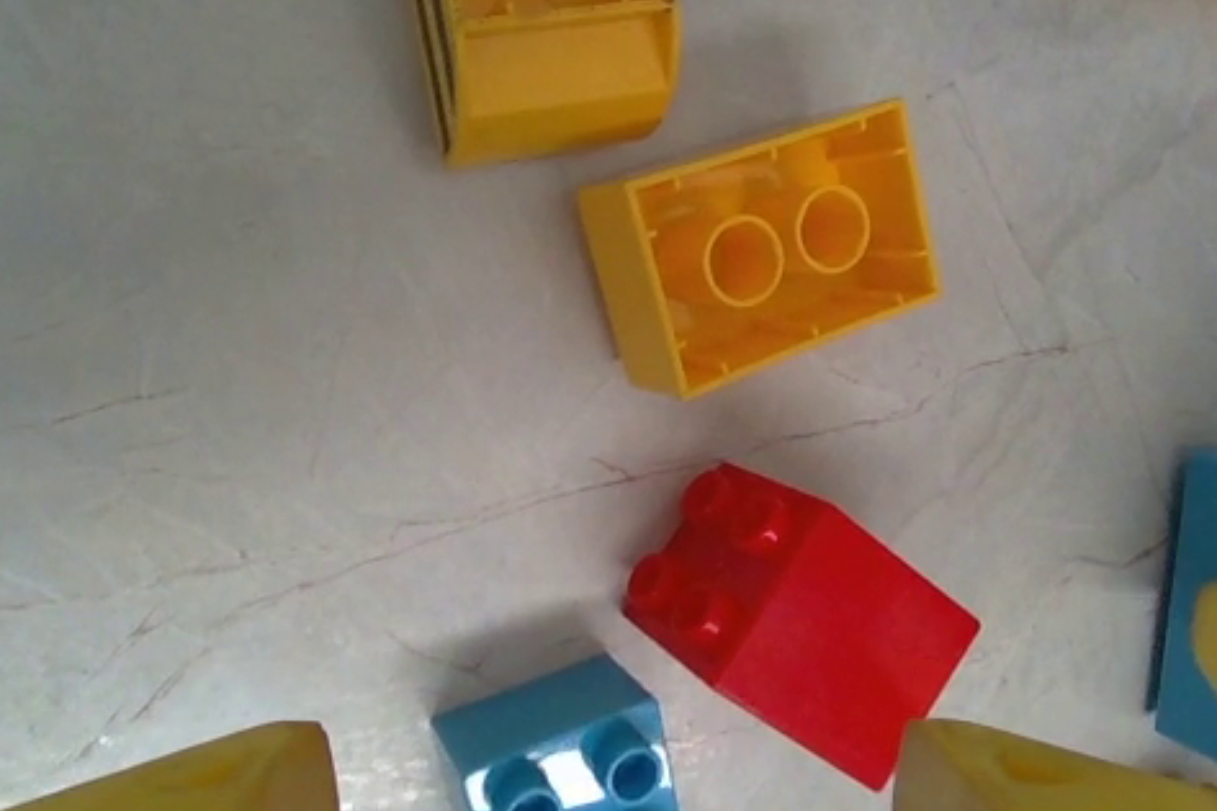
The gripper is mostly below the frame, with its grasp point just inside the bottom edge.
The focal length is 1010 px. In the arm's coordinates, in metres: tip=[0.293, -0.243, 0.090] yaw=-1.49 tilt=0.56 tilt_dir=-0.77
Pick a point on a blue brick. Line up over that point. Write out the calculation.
Blue brick: pixel (559, 765)
Where the gripper would land: (416, 584)
Offset right in the picture ≈ 0.015 m
Offset up in the picture ≈ -0.023 m
Picture right, in the arm's axes = (cos(yaw), sin(yaw)) = (cos(-1.49), sin(-1.49)) = (0.081, -0.997)
Picture up, in the arm's axes = (-sin(yaw), cos(yaw)) = (0.997, 0.081)
Move = offset right × picture right + offset up × picture up = 0.015 × (0.081, -0.997) + (-0.023) × (0.997, 0.081) = (-0.022, -0.017) m
Goal = tip + move = (0.293, -0.243) + (-0.022, -0.017) = (0.271, -0.260) m
Length of the move = √((-0.022)² + (-0.017)²) = 0.028 m
Lined up before the move (within 0.02 m)? 0.028 ≥ 0.02, so no
